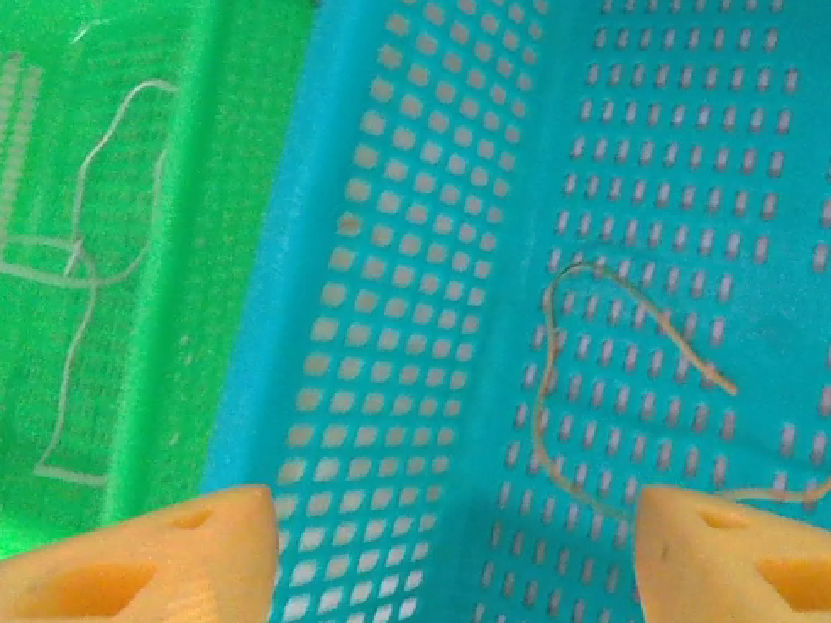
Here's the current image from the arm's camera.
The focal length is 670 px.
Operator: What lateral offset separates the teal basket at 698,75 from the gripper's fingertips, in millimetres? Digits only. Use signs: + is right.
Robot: 90
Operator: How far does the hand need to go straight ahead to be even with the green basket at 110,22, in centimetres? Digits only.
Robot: 35
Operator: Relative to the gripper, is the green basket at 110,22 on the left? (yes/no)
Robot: yes
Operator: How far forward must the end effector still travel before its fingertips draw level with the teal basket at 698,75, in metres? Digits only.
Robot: 0.18
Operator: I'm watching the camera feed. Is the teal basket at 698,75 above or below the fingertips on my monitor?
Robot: above
